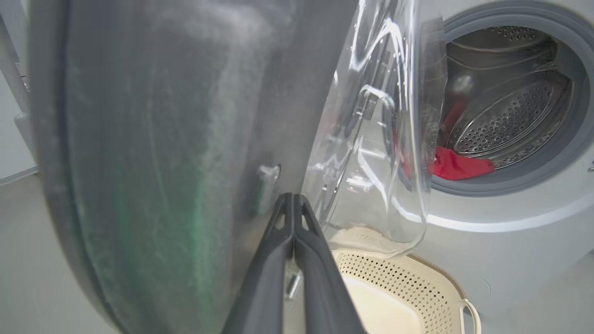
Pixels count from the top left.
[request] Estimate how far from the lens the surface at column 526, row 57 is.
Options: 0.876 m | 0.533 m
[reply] 0.533 m
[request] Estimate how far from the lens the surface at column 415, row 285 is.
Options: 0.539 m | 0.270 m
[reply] 0.539 m
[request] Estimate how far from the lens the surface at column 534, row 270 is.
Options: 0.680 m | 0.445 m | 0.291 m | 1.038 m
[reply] 0.445 m
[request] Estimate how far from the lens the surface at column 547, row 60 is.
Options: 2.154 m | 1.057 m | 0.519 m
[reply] 0.519 m
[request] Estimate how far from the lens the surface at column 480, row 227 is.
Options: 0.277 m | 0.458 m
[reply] 0.458 m
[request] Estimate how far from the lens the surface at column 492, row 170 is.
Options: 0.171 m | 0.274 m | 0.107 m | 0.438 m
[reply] 0.438 m
